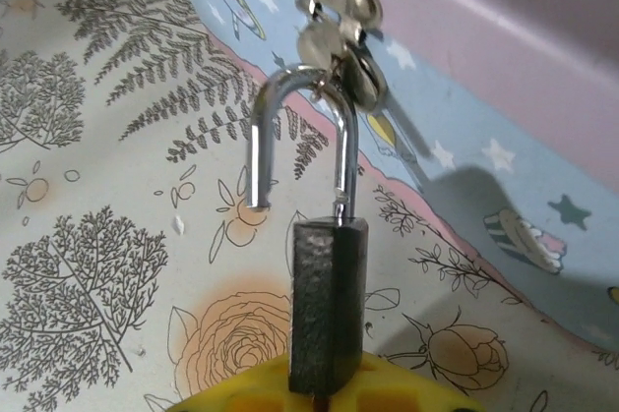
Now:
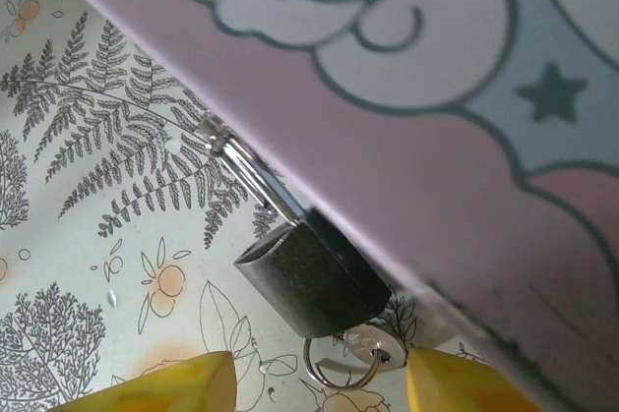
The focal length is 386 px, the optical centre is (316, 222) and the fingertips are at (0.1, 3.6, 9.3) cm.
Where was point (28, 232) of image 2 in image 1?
[79, 153]
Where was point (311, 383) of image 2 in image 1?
[415, 319]
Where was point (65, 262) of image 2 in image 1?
[123, 185]
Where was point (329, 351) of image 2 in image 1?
[435, 287]
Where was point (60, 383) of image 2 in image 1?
[104, 314]
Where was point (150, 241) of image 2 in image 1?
[229, 169]
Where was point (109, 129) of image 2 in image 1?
[189, 59]
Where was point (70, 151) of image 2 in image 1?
[139, 77]
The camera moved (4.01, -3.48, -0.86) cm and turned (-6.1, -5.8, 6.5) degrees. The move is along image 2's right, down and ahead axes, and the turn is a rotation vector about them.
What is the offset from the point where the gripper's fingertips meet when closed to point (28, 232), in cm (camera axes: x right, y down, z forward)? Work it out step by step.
Match in image 1: (79, 153)
Lens distortion: small
Without the rotation = (79, 153) rotated by (6.1, 5.8, -6.5) degrees = (117, 139)
Disparity in y = 139 - 232 = -93 px
Pixels from centre = 139 - 222 = -83 px
Depth = (focal length × move down - pixels from centre × move ahead) / disparity = (386 × (-3.48) - (-83) × (-0.86)) / (-93) = (-1343.28 - 71.38) / (-93) = -1414.66 / (-93) = 15.2 cm
Right of the camera ≈ -11.6 cm
Down from the camera ≈ 0.4 cm
Offset = (right, down, depth) - fingertips = (-11.6, 0.4, 15.2) - (0.1, 3.6, 9.3) = (-11.7, -3.2, 5.9) cm
Between the fingers? no
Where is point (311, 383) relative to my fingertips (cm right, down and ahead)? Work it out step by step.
Match in image 1: (415, 319)
Lens distortion: small
Without the rotation = (415, 319) rotated by (6.1, 5.8, -6.5) degrees = (464, 265)
Disparity in x = 464 - 311 = 153 px
Pixels from centre = 464 - 316 = 148 px
Depth = (focal length × move right - pixels from centre × move ahead) / disparity = (386 × 4.01 - 148 × (-0.86)) / 153 = (1547.86 - (-127.28)) / 153 = 1675.14 / 153 = 10.9 cm
Right of the camera = (x - centre x) × depth / focal length = (311 - 316) × 10.9 / 386 = -0.1 cm
Down from the camera = (y - centre y) × depth / focal length = (383 - 222) × 10.9 / 386 = 4.5 cm
Offset = (right, down, depth) - fingertips = (-0.1, 4.5, 10.9) - (0.1, 3.6, 9.3) = (-0.2, 0.9, 1.6) cm
Between the fingers? maybe
